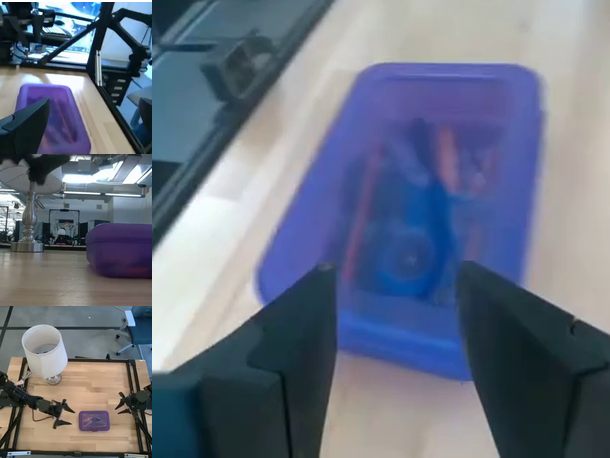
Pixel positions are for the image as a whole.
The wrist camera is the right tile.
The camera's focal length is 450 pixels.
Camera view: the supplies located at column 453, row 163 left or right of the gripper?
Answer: I'd say right.
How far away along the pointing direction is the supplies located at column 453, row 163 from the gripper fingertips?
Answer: I'd say 0.217 m.
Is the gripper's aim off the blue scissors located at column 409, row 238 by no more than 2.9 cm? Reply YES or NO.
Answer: NO
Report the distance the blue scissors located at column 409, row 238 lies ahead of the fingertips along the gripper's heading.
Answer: Looks like 0.168 m.
